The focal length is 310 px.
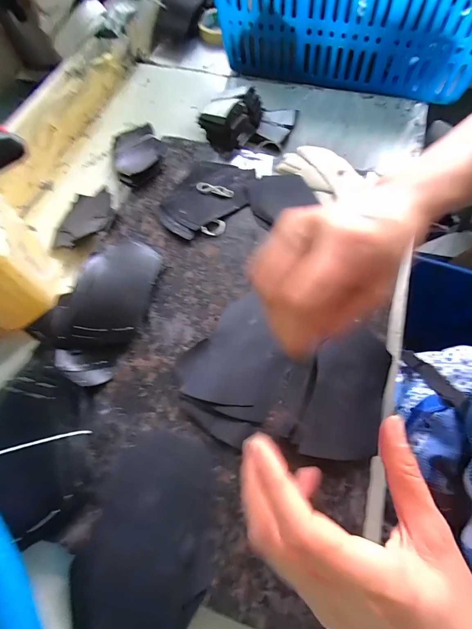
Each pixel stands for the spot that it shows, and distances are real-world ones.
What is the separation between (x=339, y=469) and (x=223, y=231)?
28.8 cm

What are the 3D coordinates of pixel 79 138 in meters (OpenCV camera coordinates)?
(-0.259, -0.291, 0.507)

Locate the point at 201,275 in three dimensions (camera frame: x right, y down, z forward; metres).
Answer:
(-0.041, -0.046, 0.364)

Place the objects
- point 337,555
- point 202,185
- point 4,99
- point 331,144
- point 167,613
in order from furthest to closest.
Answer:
1. point 4,99
2. point 331,144
3. point 202,185
4. point 167,613
5. point 337,555

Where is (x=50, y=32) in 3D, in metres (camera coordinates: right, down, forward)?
(-0.306, -0.466, 0.505)

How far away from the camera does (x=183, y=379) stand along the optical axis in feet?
1.015

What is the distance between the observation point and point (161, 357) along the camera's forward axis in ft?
1.060

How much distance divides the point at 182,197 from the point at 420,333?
721 millimetres

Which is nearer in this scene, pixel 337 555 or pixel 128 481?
pixel 337 555

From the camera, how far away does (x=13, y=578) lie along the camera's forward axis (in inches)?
6.49

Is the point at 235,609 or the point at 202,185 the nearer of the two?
the point at 235,609

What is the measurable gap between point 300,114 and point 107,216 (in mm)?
351

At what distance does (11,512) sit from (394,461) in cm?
28.6

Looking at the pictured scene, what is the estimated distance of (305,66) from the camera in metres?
0.530

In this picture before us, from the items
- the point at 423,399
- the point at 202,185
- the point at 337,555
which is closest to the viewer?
the point at 337,555

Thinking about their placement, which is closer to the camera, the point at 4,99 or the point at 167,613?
the point at 167,613

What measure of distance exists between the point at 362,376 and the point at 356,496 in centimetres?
10.4

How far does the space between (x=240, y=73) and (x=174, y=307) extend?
47.7cm

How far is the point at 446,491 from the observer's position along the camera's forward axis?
321 millimetres

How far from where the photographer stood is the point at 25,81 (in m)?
1.676

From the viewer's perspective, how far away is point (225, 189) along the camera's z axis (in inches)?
15.94

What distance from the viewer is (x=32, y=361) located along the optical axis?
1.069 feet

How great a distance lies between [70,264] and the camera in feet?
1.323
